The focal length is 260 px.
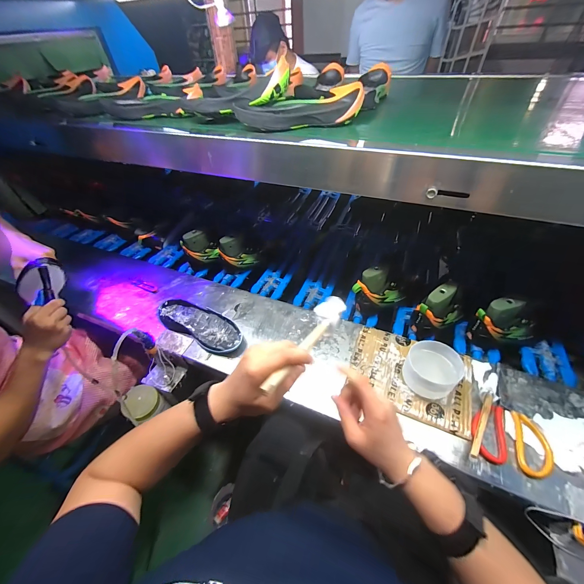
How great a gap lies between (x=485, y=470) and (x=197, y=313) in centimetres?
66.7

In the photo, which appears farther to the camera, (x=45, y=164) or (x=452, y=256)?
(x=45, y=164)

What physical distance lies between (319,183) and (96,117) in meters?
0.88

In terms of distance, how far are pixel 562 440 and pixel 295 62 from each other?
74.28 inches

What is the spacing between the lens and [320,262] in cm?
88.6

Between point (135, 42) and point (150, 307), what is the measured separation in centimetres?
168.2

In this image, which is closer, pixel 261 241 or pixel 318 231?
pixel 261 241

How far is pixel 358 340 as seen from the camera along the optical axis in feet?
2.02

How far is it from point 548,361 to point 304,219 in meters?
0.85

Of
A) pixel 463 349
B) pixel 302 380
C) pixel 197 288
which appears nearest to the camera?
pixel 302 380

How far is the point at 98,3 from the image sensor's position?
1.25 metres

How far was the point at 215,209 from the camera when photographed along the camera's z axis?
1199 mm

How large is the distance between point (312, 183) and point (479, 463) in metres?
1.19

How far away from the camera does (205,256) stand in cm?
85.7

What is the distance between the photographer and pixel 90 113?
725mm

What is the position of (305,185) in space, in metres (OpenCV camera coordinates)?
(0.068, -0.521, 1.278)

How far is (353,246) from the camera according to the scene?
3.061 ft

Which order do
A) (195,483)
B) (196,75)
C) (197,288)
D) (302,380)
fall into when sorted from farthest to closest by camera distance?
(195,483), (196,75), (197,288), (302,380)

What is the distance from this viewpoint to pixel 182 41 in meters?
1.75

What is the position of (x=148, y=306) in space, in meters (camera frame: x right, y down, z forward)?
(-0.397, 0.041, 0.722)

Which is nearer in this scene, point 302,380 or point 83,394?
point 302,380

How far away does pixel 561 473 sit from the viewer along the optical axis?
432 millimetres

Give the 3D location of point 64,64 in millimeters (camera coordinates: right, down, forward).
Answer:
(-1067, -1069, 1230)
